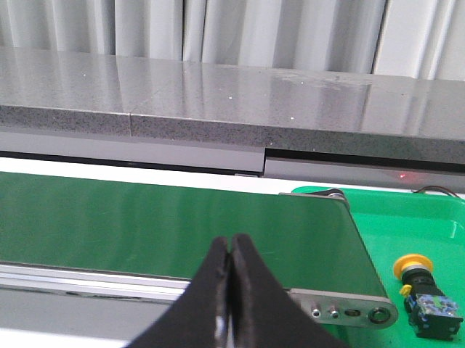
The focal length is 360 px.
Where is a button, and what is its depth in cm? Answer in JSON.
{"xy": [419, 283], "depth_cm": 34.8}
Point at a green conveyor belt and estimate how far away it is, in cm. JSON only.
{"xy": [175, 225], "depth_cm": 34.3}
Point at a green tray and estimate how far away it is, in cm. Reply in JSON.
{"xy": [428, 225], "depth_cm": 49.5}
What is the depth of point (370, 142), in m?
0.561
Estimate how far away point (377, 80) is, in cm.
100.0
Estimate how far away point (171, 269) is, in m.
0.286
